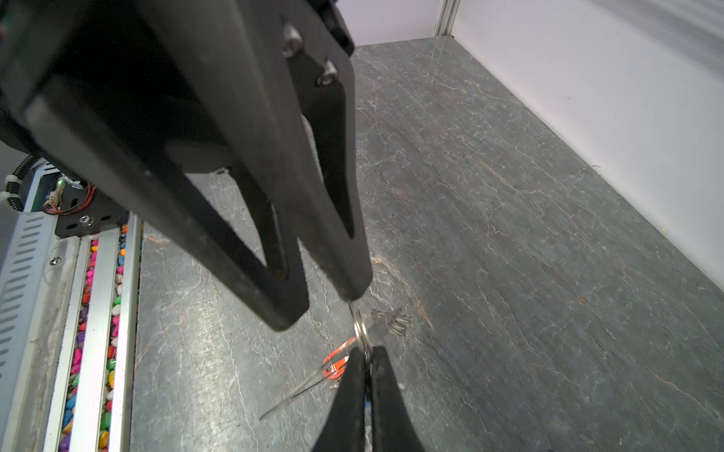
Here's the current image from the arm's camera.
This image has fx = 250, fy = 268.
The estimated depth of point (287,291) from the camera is 85 millimeters.
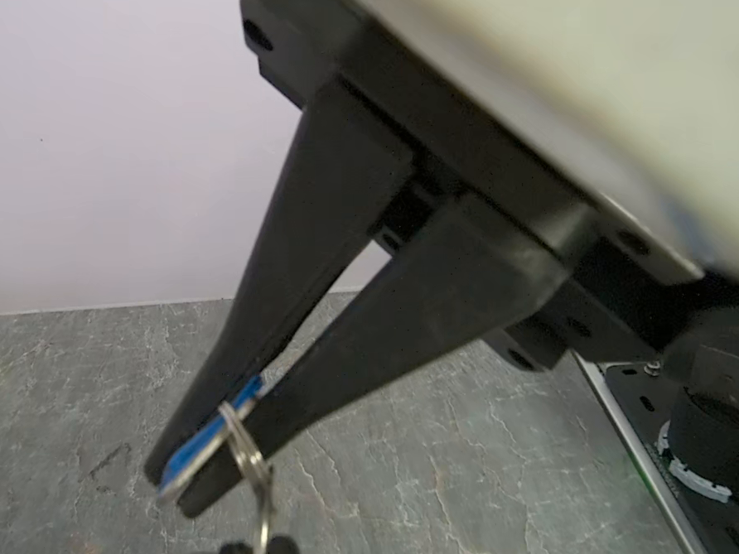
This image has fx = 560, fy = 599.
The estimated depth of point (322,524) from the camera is 414 millimeters.
